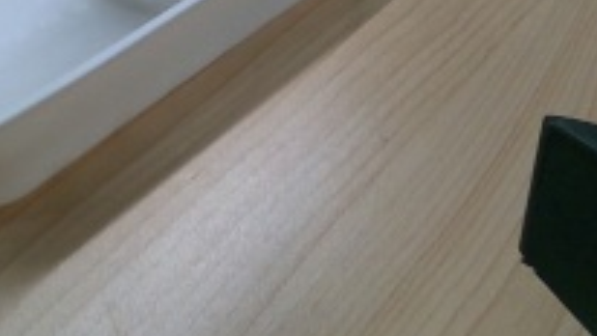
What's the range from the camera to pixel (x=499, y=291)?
I'd estimate 21 cm.

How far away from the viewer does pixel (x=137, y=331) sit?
Approximately 18 cm.

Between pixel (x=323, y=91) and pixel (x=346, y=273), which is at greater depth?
Pixel (x=323, y=91), it's more distant.

